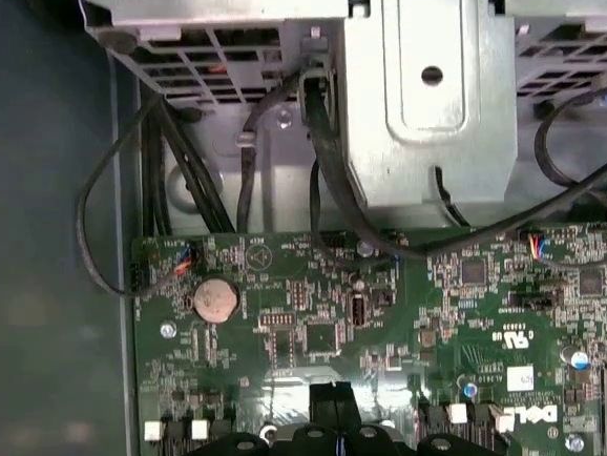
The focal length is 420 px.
Is the surface at column 183, row 409 at less than 100 millimetres from the camera? Write 1 for yes and 0 for no. 0
What's nearer the camera in this picture, the grey metal drive cage at pixel column 432, row 98 or the round coin battery at pixel column 213, row 301? grey metal drive cage
i need the depth for the surface at column 120, row 27
(Unit: millimeters) Roughly is fine. 119
Which is closer to where the photo was taken from, the surface at column 404, row 190 or the surface at column 60, row 117? surface at column 404, row 190
what is distance of the surface at column 108, row 208 to the camera
(Unit: millimeters) Roughly is fine. 181
